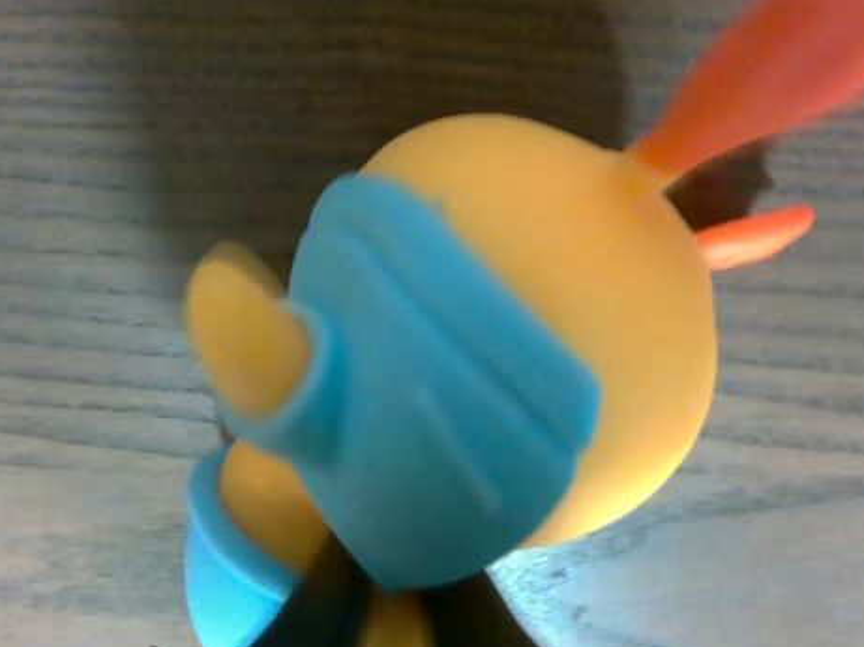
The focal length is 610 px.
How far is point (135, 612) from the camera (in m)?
0.145
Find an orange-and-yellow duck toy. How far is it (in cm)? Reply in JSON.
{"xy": [467, 383], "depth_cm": 6.6}
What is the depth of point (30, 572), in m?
0.138
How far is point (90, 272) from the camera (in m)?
0.103
